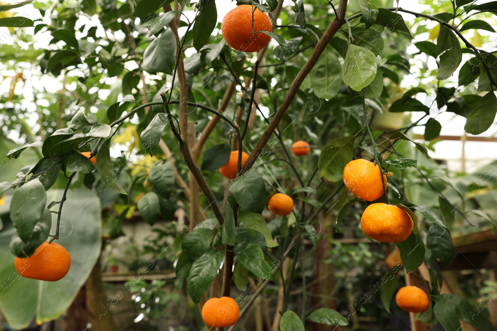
<question>What's the depth to the green leaf at (27, 207)? No need to be exact.</question>
<answer>15 inches</answer>
<question>the depth at the ripe tangerine at (45, 263)? No need to be exact.</question>
<answer>18 inches</answer>
<question>Which one is closer to the lens, pixel (477, 127) or pixel (363, 70), in this image?</question>
<answer>pixel (363, 70)</answer>
<question>Which sits closer to the camera, pixel (66, 154) or pixel (369, 29), in this frame?</question>
<answer>pixel (66, 154)</answer>
<question>Please estimate how far the ripe tangerine at (45, 263) lies from the green leaf at (27, 207). No need to be exact.</question>
<answer>4 inches</answer>
<question>Q: distance between pixel (369, 29) and pixel (477, 127)? No need to be exact.</question>
<answer>9 inches</answer>
<question>What's the 3D distance pixel (66, 154) to pixel (363, 70)? No need to be exact.</question>
<answer>14 inches</answer>
